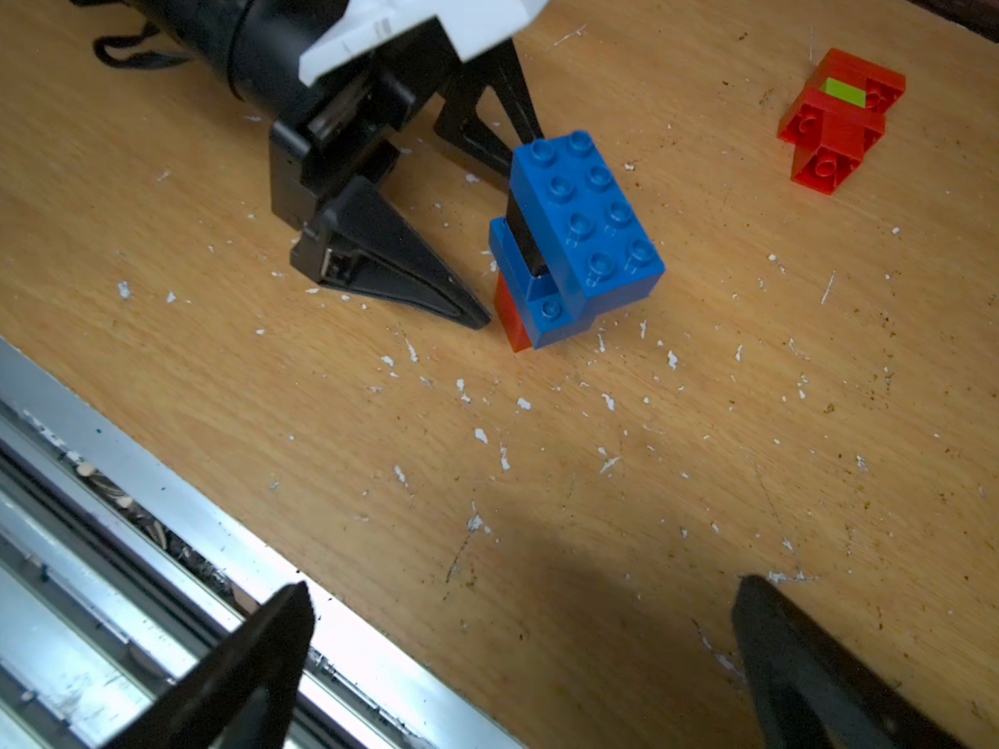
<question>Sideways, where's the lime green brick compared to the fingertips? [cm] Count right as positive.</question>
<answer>+24.0</answer>
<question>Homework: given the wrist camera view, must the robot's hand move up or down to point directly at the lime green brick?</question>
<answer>up</answer>
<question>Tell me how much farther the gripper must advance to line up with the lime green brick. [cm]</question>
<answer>32.2</answer>
